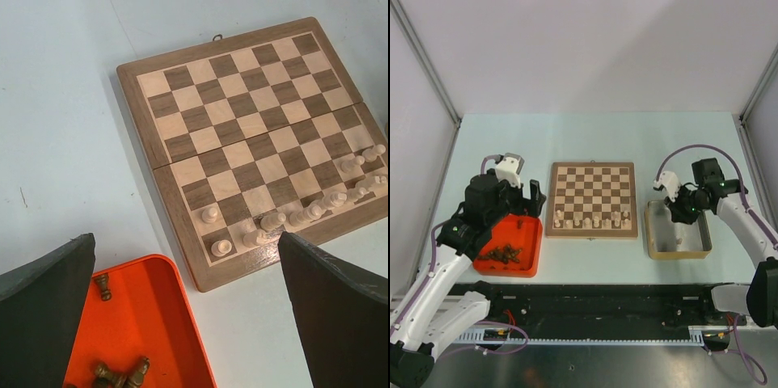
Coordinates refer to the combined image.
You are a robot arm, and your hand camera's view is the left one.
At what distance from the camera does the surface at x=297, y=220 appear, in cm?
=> 34.3 centimeters
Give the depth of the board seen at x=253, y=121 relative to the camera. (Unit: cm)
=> 38.4 centimeters
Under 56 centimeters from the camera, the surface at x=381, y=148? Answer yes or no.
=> yes
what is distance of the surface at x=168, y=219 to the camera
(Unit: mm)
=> 352 millimeters
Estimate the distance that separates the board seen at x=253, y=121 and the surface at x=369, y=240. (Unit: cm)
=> 20.4 centimeters
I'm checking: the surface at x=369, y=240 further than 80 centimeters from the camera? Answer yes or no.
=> no
